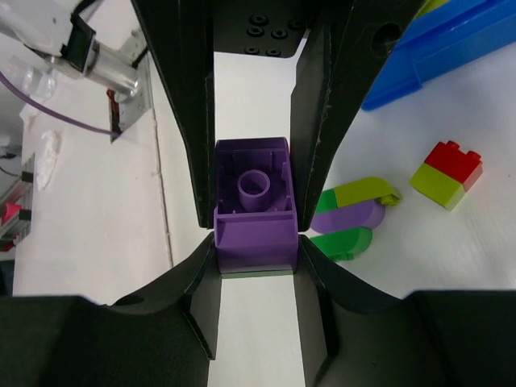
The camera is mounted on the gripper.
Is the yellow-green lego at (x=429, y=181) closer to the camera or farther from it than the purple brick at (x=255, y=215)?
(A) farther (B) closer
A
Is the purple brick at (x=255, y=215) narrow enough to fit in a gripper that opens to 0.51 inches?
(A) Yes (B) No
B
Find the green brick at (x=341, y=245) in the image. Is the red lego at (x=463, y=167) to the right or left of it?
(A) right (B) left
A
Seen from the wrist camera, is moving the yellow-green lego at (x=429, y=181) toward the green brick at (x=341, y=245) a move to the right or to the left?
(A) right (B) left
B
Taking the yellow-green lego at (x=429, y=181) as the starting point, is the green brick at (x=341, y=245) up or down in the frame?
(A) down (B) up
A
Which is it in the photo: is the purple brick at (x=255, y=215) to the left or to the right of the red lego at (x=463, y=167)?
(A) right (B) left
B
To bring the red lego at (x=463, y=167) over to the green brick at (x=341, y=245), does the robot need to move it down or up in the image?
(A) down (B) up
A
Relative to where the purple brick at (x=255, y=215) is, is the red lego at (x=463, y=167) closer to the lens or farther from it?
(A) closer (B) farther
B
